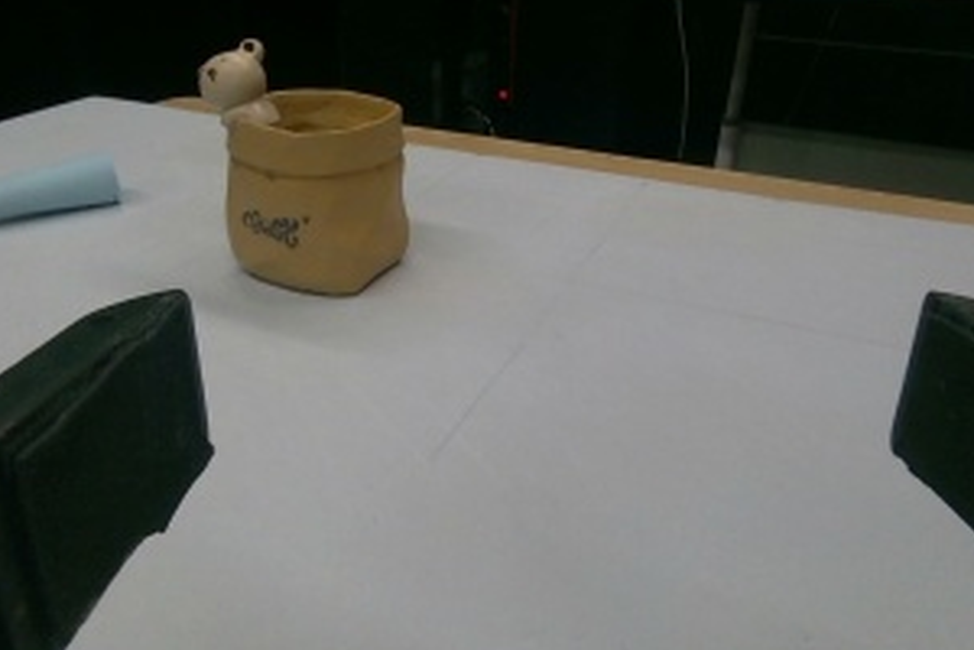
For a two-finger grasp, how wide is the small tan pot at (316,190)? 3.0 inches
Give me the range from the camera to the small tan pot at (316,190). 11.5 inches
